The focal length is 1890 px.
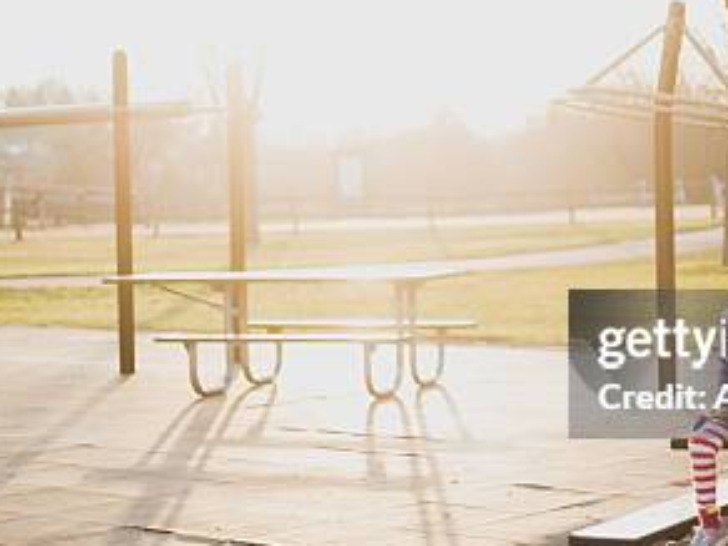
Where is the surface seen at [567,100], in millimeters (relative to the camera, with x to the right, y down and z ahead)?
(1264, -1070, 11725)

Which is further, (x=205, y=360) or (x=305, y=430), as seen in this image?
(x=205, y=360)

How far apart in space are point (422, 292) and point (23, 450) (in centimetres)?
1546

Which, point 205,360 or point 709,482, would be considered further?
point 205,360

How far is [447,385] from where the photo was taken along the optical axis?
14487 millimetres

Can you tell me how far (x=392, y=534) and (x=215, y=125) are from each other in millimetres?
65109

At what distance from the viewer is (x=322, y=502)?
9034 millimetres

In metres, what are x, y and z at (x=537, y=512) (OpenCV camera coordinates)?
(0.78, 1.08, 8.58)

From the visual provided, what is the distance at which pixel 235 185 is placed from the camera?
16.2 m

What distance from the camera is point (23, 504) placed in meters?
9.17

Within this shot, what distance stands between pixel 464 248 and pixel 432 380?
23871mm

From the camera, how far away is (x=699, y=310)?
2163 centimetres

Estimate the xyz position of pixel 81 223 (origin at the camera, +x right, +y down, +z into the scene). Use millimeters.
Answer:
(-9822, -1741, 66188)

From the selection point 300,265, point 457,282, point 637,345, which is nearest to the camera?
point 637,345

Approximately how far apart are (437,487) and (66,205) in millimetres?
59565

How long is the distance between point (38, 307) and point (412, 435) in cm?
1448

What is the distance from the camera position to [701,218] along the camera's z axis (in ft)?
181

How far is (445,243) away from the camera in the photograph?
40.9m

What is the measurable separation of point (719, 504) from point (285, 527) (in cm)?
256

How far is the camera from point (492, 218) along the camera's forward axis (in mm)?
58906

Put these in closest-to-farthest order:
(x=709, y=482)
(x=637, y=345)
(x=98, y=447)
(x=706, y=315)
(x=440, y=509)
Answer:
(x=709, y=482)
(x=440, y=509)
(x=98, y=447)
(x=637, y=345)
(x=706, y=315)

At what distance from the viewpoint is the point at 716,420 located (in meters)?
6.37

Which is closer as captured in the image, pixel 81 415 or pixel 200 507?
pixel 200 507
